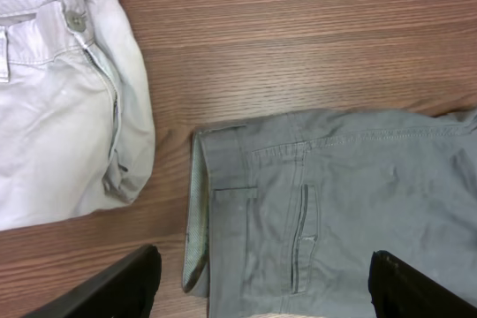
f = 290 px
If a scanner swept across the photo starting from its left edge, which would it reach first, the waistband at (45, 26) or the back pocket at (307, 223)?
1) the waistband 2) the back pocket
1
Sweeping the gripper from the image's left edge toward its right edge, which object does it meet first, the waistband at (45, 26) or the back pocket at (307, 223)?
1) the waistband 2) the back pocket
1
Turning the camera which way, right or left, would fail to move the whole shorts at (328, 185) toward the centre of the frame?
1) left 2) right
1
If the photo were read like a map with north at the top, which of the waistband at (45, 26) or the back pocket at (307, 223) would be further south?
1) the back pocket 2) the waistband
1
